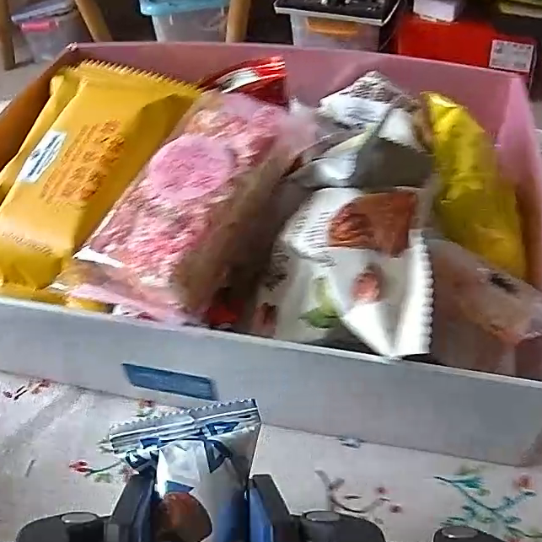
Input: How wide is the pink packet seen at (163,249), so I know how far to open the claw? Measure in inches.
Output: 1.6
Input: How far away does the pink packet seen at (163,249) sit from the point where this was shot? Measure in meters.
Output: 0.188
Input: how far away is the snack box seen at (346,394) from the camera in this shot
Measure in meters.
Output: 0.185
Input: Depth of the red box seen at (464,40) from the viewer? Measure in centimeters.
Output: 83.4
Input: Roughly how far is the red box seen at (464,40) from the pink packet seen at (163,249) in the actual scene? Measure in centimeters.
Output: 89.3
